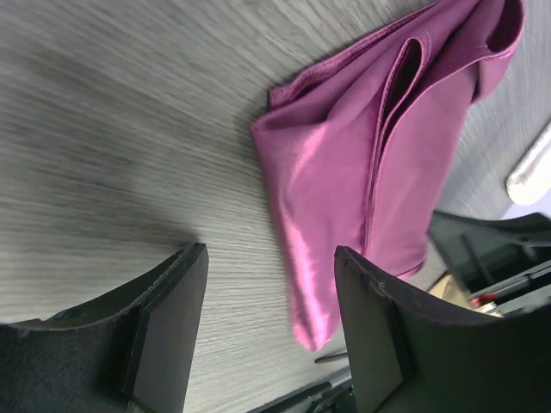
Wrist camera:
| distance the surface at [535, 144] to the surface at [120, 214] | 562 millimeters. |
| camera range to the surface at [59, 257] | 111 millimeters. |
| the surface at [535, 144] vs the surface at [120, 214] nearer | The surface at [120, 214]. |
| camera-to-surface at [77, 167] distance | 98 millimeters. |
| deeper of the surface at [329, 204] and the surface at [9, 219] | The surface at [329, 204]. |
